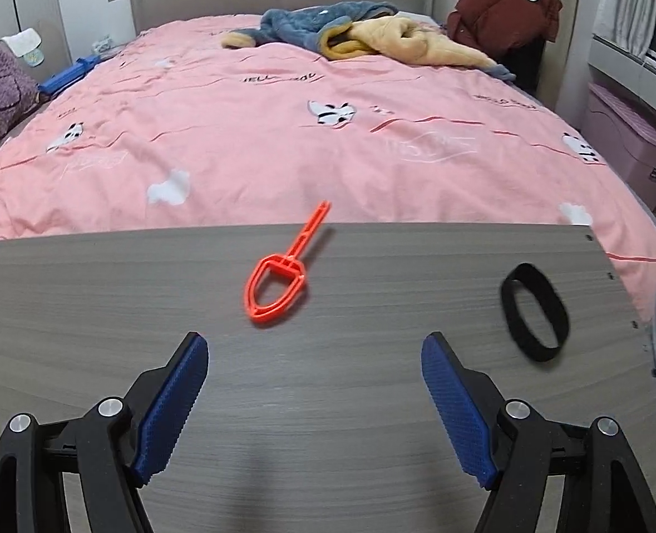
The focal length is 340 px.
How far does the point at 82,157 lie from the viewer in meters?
0.467

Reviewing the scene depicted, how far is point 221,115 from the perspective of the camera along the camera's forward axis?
0.518m

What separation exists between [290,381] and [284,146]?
34.8 centimetres

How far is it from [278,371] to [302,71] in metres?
0.734

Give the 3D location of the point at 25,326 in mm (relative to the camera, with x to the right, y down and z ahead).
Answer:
(-230, 48, 182)

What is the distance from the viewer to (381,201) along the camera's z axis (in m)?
0.393

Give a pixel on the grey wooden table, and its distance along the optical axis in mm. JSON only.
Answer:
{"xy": [90, 324], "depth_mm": 190}

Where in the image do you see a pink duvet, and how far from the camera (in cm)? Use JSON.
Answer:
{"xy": [285, 129], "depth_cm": 47.9}

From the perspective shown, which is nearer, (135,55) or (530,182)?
(530,182)

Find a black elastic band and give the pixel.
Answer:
[534,311]

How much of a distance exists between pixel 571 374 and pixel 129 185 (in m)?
0.524

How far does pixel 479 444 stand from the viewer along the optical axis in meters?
0.068

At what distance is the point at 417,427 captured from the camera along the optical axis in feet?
0.524

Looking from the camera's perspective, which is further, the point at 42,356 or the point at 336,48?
the point at 336,48

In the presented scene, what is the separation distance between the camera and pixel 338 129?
1.601 ft

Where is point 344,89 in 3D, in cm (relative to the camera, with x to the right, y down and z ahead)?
(3.3, -33.8, 59.5)

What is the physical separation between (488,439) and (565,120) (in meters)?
2.420

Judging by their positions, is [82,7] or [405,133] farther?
[82,7]

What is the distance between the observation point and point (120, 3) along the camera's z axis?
1.438 m

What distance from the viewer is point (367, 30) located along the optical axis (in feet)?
2.649
